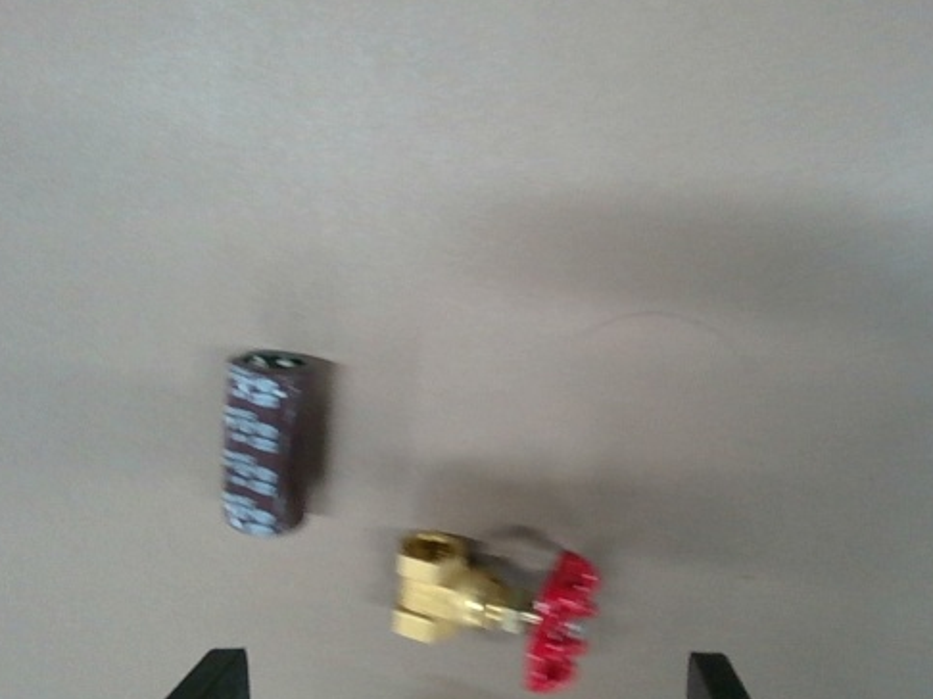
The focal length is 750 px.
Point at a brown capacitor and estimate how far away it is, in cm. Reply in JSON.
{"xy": [267, 383], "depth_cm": 24.8}
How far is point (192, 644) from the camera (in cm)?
31.2
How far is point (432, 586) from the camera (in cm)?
27.2
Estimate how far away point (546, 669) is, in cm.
25.7
